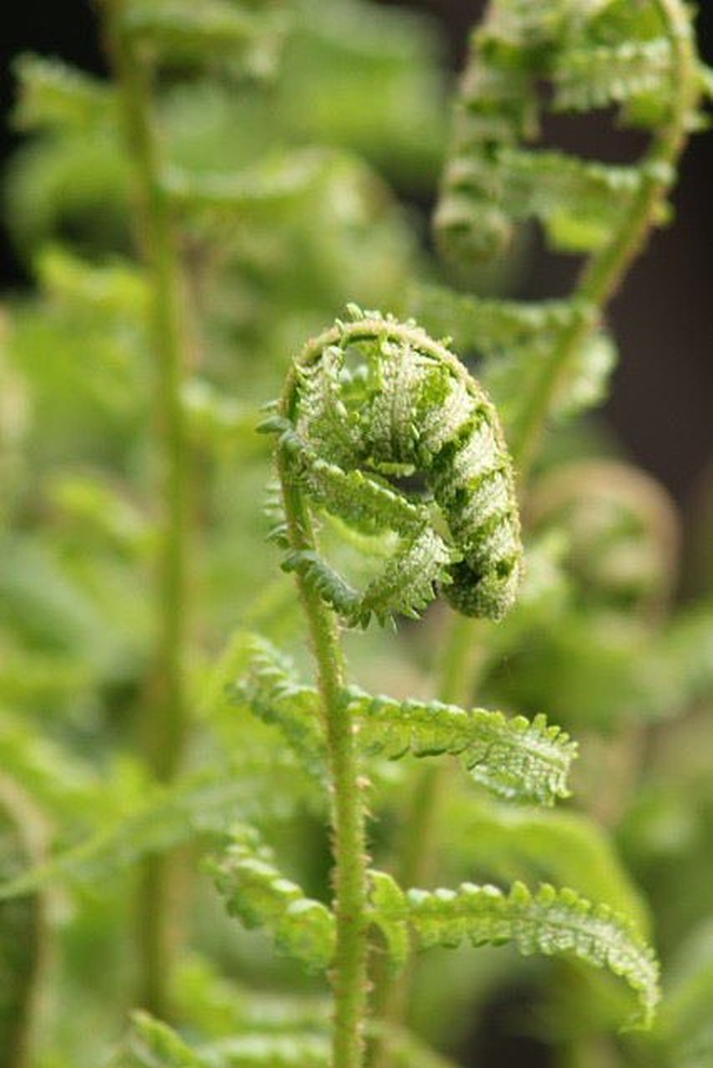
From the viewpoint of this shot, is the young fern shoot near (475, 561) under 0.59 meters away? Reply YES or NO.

YES

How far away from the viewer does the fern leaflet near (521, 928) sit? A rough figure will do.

0.36 meters

